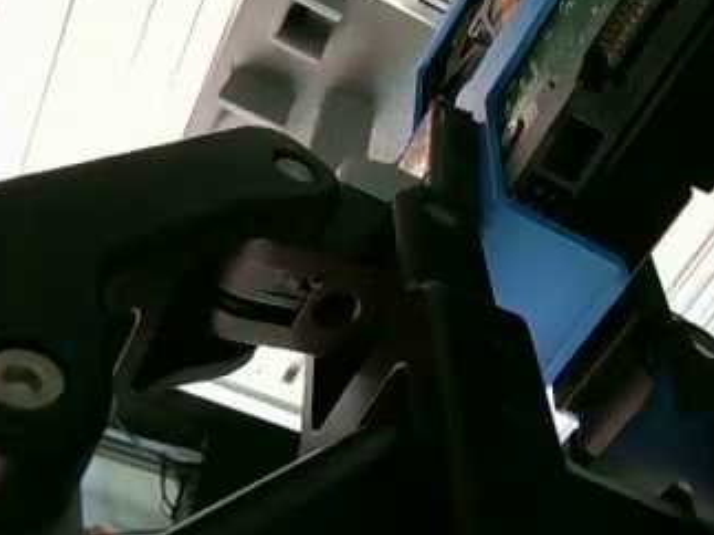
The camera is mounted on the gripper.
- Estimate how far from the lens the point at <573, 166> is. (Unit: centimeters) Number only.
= 13.0
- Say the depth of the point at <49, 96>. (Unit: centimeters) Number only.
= 52.0
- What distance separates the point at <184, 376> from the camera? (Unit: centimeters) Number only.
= 10.5
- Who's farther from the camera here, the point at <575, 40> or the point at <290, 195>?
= point at <575, 40>
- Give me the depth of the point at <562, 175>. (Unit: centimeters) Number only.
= 13.1
